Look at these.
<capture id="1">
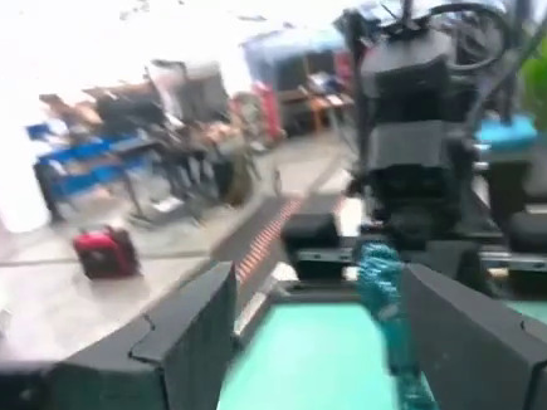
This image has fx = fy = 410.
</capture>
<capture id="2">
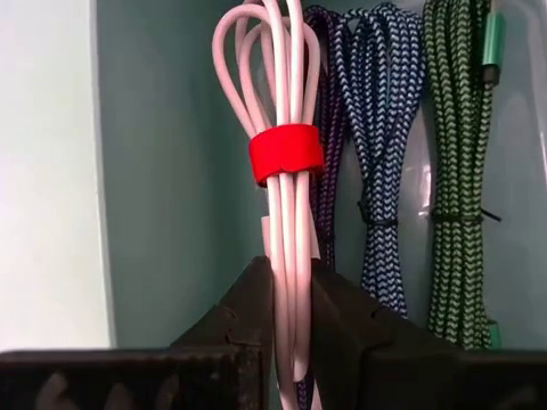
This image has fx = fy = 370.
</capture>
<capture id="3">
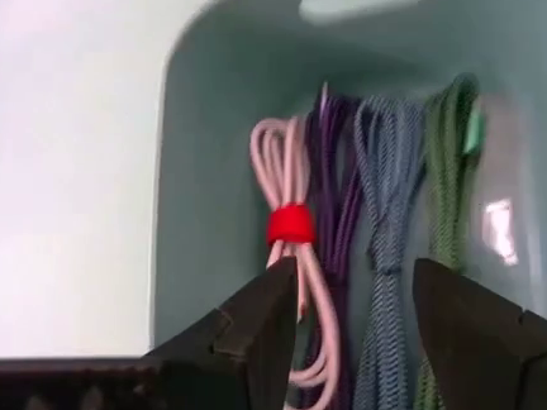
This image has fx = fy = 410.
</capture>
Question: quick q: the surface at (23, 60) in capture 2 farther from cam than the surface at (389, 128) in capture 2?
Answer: yes

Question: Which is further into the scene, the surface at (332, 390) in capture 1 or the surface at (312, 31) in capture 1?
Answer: the surface at (312, 31) in capture 1

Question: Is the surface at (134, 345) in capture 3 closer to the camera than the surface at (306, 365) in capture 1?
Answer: yes

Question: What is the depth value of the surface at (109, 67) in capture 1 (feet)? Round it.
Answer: 18 feet

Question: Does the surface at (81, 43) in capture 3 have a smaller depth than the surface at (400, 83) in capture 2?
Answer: no

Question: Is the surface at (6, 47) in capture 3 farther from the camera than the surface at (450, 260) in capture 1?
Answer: yes

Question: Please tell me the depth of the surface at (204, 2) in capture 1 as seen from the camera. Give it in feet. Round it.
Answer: 18 feet

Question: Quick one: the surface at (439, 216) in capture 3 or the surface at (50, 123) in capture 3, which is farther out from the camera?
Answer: the surface at (50, 123) in capture 3

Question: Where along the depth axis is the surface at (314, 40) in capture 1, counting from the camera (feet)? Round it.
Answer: 19 feet

